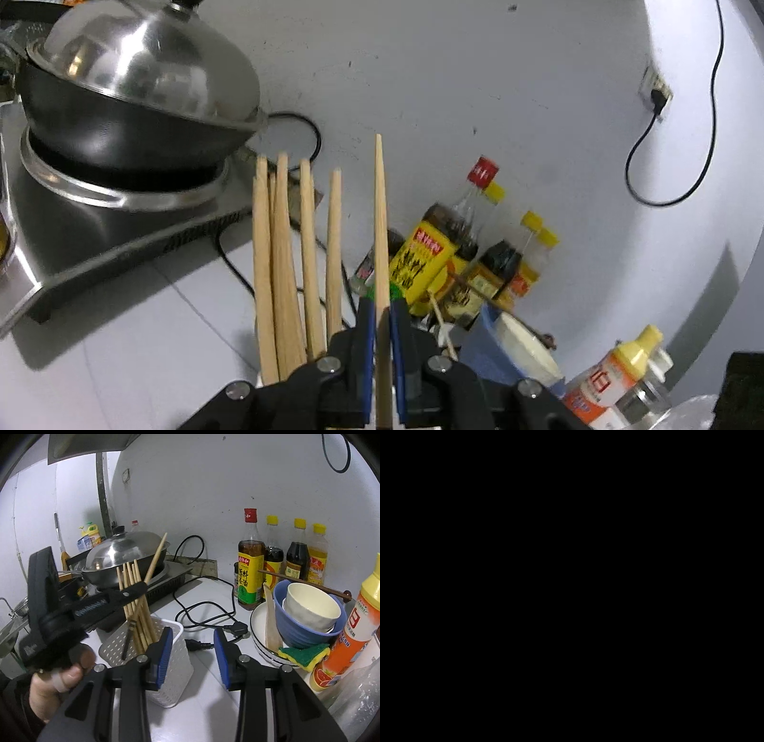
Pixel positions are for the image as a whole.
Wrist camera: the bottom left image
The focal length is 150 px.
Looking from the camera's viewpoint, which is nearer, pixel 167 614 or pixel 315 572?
pixel 315 572

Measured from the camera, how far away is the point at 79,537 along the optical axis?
850 millimetres

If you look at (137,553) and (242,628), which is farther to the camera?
(137,553)

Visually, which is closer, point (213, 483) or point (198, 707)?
point (198, 707)

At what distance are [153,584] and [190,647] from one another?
0.22 metres

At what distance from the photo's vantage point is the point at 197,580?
0.58 meters

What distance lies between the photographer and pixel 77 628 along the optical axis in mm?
86

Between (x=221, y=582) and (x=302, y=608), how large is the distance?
1.256 feet

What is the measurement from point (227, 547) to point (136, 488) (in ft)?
2.13

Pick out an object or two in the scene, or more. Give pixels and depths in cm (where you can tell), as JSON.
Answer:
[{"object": "black power cord", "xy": [201, 609]}, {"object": "lidded wok", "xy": [126, 555], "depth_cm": 36.0}, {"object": "sponge", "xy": [304, 654], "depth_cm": 15.4}, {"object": "white perforated holder", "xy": [173, 661], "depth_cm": 17.2}]

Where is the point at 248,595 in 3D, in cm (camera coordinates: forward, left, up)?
(35.7, -14.3, -0.7)

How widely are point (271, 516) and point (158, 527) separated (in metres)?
0.55

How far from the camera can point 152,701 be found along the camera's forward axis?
0.19 m

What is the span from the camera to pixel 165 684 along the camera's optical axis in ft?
0.52

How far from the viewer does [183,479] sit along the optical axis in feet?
1.46

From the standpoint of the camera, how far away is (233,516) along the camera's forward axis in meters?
0.41

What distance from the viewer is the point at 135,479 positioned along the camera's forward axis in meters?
0.60

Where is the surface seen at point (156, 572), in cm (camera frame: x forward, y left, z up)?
(45.0, 11.2, 6.5)
